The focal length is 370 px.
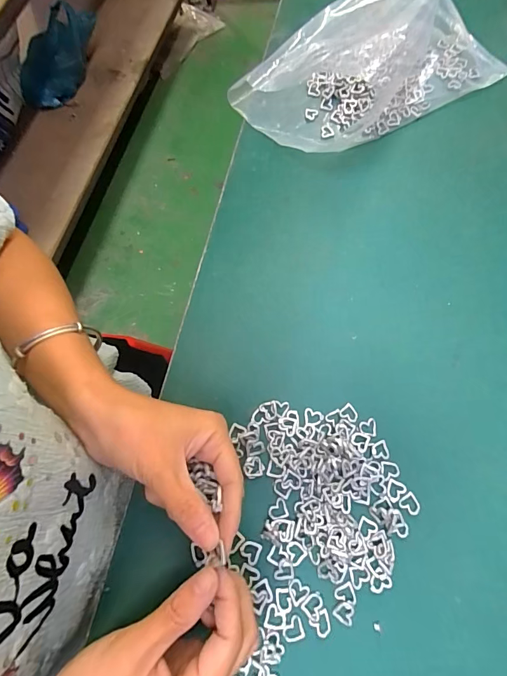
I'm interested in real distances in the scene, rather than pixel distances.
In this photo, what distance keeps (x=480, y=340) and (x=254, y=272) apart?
0.715 ft

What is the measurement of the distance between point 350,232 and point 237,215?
11.6 centimetres

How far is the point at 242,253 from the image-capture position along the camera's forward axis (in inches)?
14.09

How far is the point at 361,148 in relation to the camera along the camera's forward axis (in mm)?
369

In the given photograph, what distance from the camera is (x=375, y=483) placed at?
300mm

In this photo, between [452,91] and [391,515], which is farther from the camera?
[452,91]

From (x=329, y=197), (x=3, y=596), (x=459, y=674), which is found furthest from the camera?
(x=329, y=197)

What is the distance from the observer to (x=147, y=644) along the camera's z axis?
0.21m

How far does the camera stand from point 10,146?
1.09 m

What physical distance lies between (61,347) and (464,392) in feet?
1.06

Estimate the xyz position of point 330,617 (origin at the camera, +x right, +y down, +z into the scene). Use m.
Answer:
(0.058, 0.195, 0.285)

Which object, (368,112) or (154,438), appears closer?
(154,438)

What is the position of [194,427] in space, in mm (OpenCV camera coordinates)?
(-36, 55, 253)

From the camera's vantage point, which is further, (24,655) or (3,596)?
(24,655)

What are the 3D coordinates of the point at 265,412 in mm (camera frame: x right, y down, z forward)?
(13, 58, 318)

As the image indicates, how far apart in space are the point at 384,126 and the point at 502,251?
0.603 ft

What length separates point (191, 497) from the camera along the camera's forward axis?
0.23m

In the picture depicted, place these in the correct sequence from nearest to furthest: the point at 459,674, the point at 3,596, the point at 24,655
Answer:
the point at 3,596
the point at 24,655
the point at 459,674

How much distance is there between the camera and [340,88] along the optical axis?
0.38m

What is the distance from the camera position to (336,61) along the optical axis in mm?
368

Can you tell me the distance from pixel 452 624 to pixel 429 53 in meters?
0.55

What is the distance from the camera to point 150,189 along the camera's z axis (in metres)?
1.24

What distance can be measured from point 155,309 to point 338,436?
926mm
